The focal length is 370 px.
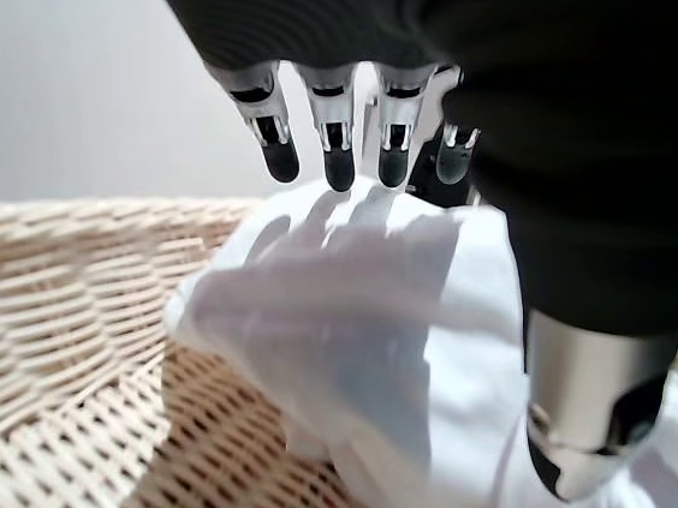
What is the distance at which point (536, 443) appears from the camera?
0.254 feet

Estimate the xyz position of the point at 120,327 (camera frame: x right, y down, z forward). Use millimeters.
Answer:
(-109, 37, 188)

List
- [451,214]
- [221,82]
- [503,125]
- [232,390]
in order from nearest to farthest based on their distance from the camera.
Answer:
1. [503,125]
2. [221,82]
3. [451,214]
4. [232,390]

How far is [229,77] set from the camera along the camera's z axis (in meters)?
0.10

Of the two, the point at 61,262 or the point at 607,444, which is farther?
the point at 61,262

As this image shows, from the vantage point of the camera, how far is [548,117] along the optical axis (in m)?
0.05

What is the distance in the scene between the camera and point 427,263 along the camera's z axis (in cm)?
13.3

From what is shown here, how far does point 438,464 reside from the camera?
0.375 feet

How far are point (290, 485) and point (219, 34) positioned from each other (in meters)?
0.17

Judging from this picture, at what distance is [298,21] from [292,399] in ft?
0.38

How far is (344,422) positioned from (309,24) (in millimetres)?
114

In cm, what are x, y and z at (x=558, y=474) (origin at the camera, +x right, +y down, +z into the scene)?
(4.7, 4.7, 7.6)

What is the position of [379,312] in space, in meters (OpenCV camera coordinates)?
(0.015, 0.022, 0.135)

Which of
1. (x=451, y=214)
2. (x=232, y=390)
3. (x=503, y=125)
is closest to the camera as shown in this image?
(x=503, y=125)

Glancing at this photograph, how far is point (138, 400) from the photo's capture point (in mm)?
179

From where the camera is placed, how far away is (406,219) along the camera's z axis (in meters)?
0.15

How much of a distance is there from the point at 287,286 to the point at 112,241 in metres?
0.10

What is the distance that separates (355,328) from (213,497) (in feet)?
0.30

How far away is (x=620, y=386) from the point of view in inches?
2.41

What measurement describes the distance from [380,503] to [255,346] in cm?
7.6

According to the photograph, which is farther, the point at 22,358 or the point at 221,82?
the point at 22,358

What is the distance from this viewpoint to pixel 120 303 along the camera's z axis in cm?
18.8

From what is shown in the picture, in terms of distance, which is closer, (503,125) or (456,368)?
(503,125)
